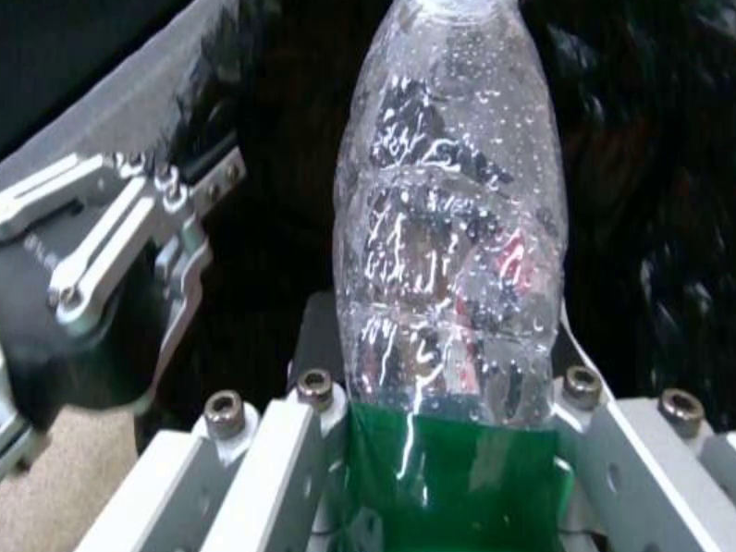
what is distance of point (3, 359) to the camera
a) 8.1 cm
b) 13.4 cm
b) 13.4 cm
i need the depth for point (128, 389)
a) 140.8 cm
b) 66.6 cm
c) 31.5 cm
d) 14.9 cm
d) 14.9 cm
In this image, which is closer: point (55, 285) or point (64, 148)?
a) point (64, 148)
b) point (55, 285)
b) point (55, 285)
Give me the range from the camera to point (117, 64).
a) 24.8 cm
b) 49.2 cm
b) 49.2 cm
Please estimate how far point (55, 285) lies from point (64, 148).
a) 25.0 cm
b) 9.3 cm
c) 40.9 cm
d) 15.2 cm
c) 40.9 cm
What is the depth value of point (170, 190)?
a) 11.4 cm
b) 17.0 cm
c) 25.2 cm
b) 17.0 cm
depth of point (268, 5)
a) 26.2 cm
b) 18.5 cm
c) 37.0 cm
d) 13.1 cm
b) 18.5 cm
